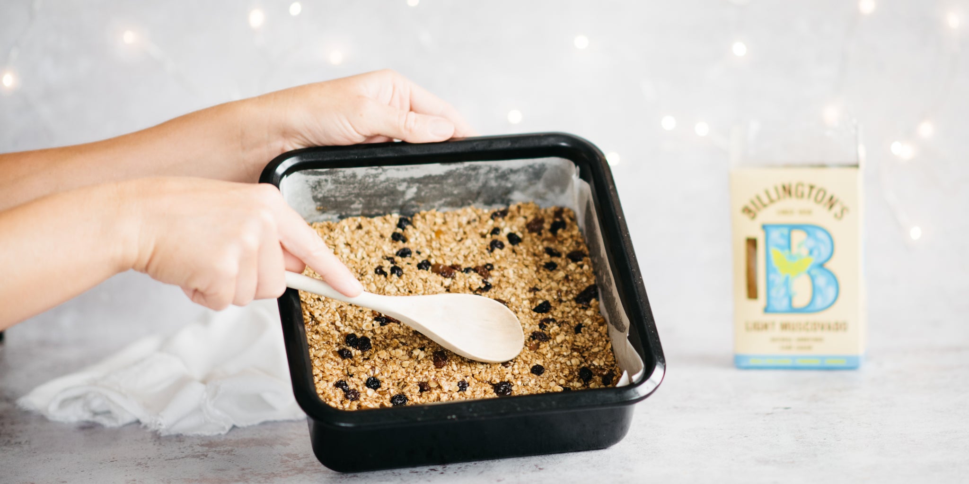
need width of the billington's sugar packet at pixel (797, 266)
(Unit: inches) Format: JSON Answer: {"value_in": 3.8}
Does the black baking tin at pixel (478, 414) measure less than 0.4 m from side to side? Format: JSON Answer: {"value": true}
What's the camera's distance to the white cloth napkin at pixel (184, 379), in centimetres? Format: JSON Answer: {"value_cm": 80.0}
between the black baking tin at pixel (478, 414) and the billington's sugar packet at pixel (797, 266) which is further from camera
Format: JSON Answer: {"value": "billington's sugar packet"}
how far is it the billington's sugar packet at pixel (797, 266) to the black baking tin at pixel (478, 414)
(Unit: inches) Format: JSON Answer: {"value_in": 12.8}
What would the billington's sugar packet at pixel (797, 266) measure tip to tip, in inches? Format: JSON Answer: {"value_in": 6.0}
